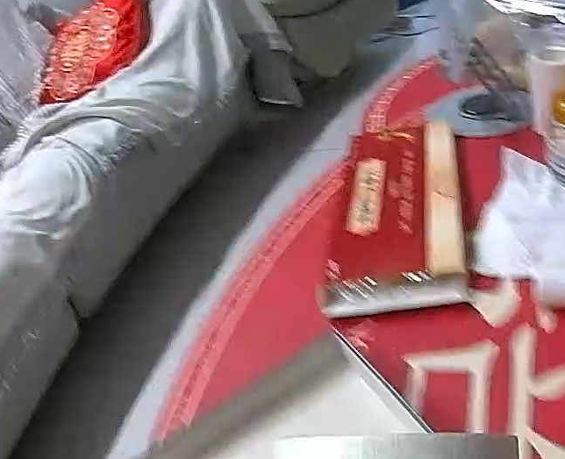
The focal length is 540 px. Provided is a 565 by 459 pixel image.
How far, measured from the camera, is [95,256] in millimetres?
1141

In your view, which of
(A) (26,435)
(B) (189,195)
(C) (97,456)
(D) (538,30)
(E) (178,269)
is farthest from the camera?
(B) (189,195)

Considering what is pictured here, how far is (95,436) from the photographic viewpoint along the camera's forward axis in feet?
3.43

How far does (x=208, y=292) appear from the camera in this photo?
4.203 ft

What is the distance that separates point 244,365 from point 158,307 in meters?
0.89

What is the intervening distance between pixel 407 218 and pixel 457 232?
0.179 feet

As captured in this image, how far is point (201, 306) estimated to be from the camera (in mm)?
1251

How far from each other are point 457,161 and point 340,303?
0.25 metres

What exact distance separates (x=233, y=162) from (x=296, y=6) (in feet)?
1.84

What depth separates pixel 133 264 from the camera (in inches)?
58.21

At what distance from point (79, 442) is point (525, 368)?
99.6 cm

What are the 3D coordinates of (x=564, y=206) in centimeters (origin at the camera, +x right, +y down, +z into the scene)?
(26.5, -3.1, 46.9)

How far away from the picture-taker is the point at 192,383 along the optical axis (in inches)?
18.33

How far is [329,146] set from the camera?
167.0cm

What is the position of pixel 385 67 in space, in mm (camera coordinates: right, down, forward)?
(382, -662, 2089)

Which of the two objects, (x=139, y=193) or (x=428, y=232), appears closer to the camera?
(x=428, y=232)

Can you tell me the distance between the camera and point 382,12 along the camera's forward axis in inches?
84.70

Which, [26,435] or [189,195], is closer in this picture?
[26,435]

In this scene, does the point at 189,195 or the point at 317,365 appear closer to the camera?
the point at 317,365

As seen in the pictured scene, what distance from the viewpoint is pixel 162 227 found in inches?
62.20

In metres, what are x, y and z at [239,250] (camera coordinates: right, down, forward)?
(-0.110, 0.051, 1.375)

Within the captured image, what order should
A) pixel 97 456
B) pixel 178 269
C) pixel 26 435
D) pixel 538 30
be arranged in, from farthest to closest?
1. pixel 178 269
2. pixel 26 435
3. pixel 97 456
4. pixel 538 30

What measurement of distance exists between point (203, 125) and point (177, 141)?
0.402 feet
